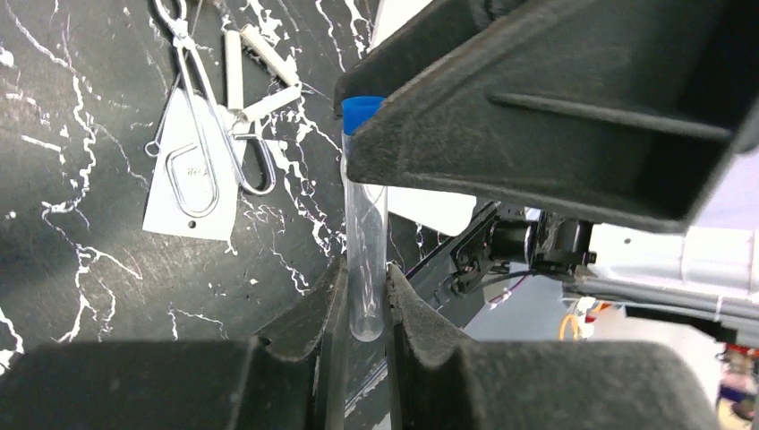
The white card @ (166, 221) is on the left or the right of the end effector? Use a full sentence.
To bring the tool in line with the white card @ (166, 221), nudge it left.
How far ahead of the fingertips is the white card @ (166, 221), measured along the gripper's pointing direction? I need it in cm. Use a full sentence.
The forward distance from the fingertips along the tool axis to the white card @ (166, 221) is 8.1 cm.
